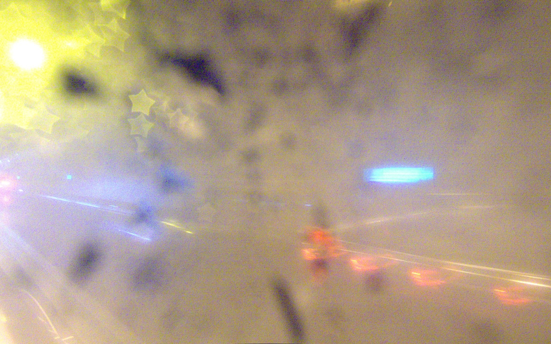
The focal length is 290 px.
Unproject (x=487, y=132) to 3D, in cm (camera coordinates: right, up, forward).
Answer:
(379, 65, 503)

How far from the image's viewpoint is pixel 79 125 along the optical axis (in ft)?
59.1

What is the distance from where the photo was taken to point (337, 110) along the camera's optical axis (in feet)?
22.6

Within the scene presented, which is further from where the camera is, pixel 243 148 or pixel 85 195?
pixel 85 195

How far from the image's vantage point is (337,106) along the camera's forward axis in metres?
6.92

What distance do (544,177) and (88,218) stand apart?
485 inches

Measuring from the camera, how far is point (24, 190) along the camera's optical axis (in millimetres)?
30690

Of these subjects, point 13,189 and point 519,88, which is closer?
point 519,88

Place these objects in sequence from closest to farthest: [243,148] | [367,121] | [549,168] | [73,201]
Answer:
[549,168]
[367,121]
[243,148]
[73,201]

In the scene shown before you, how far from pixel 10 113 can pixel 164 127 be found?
35.4ft

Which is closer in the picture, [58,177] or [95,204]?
[95,204]

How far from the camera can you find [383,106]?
6.17m

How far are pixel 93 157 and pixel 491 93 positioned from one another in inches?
805

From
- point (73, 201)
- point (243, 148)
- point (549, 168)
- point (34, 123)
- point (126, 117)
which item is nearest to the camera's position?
point (549, 168)

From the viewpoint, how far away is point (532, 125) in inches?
182

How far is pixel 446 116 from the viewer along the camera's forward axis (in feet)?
17.7

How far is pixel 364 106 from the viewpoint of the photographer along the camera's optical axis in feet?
21.1

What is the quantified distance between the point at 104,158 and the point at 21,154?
90.6 feet

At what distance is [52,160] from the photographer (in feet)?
84.0

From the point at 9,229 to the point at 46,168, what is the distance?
24.2m

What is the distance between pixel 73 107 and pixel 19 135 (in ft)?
48.9

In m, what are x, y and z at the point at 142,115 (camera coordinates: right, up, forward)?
(-5.91, 2.45, 13.11)

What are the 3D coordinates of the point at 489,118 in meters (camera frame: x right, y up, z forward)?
(3.78, 0.89, 4.97)
